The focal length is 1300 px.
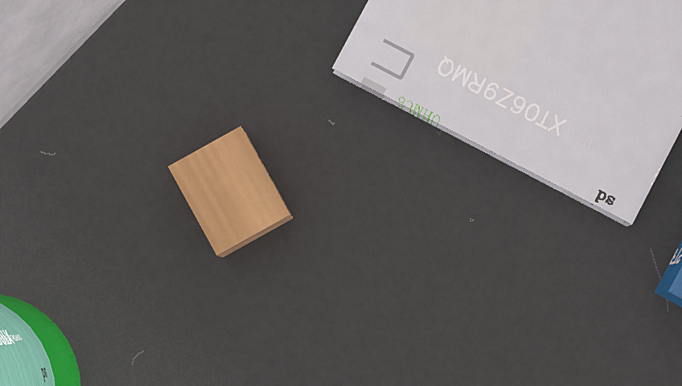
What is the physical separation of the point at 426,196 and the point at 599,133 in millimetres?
70

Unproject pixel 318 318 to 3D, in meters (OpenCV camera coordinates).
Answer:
(-0.009, 0.048, 0.501)

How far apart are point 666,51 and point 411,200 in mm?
112

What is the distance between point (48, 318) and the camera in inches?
19.74

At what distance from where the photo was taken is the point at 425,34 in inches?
19.60

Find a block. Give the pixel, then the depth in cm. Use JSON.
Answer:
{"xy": [230, 192], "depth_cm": 48.6}

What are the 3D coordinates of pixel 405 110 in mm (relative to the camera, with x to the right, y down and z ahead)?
(25, -32, 506)

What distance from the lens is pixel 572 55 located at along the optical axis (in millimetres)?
496

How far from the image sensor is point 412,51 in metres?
0.497

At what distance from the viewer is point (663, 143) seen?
492 mm

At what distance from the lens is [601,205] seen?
49.0 cm

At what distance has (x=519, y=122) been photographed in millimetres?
494

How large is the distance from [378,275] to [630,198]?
10.0 cm

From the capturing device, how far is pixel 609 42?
49.6cm

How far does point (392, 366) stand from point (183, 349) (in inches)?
3.16
